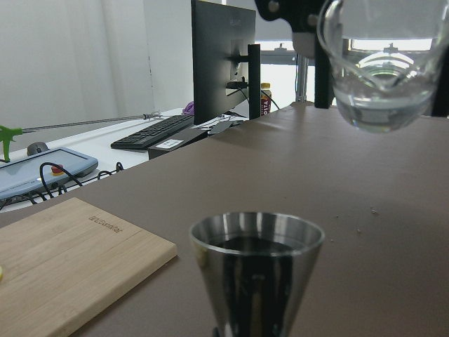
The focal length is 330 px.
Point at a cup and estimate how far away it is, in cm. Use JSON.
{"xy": [256, 271], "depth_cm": 9.7}
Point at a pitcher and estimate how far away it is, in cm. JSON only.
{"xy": [382, 62], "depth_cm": 12.4}
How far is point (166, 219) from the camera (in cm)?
51.6
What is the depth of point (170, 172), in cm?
69.0
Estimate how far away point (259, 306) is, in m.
0.10
